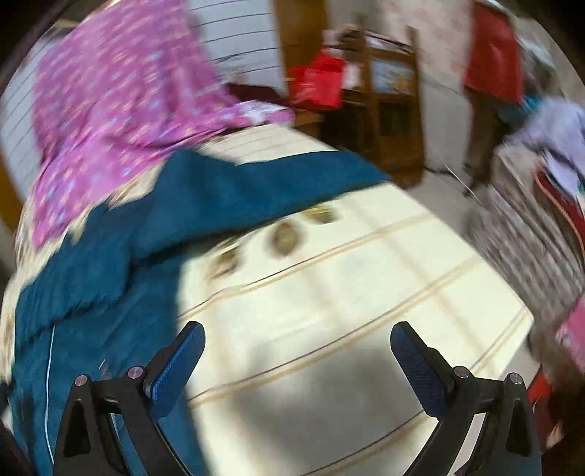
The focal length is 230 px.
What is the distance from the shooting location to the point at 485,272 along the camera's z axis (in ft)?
0.686

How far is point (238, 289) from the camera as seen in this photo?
240 millimetres

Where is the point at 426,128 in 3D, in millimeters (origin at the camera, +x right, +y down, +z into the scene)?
(732, -730, 943)

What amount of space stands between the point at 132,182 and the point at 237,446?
78.3cm

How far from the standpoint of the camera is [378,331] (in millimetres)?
190

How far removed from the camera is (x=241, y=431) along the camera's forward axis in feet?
0.469

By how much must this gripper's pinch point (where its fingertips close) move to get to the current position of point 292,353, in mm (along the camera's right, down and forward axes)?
(-3, 46, 58)

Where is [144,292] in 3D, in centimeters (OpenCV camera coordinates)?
(-17.8, 3.8, 22.2)

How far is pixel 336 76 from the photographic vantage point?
778mm

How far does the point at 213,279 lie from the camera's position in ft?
0.833

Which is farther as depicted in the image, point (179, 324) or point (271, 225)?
point (271, 225)

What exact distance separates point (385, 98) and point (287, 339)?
1.077 metres

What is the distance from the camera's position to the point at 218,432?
5.57 inches

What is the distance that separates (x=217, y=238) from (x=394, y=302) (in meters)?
0.239

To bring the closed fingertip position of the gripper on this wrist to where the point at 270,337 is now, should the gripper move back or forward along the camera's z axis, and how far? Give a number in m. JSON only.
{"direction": "forward", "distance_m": 0.071}

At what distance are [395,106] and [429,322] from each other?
110.7cm

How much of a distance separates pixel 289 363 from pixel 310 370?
0.020 meters

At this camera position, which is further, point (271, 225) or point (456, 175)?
point (456, 175)

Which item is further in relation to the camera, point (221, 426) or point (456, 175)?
point (456, 175)

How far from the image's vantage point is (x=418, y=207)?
302mm

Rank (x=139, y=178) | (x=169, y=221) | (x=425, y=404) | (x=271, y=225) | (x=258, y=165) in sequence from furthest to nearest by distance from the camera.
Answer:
(x=139, y=178) > (x=258, y=165) > (x=271, y=225) > (x=169, y=221) > (x=425, y=404)

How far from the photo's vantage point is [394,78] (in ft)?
2.391

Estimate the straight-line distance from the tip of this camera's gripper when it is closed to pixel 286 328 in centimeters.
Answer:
8.1

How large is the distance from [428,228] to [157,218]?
1.180 feet

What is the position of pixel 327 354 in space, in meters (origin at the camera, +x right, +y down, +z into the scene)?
(0.029, 0.083, 0.183)

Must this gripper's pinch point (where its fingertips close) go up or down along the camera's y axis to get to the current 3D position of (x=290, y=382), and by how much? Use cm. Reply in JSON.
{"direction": "down", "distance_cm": 6.6}

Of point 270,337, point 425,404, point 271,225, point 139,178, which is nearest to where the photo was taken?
point 425,404
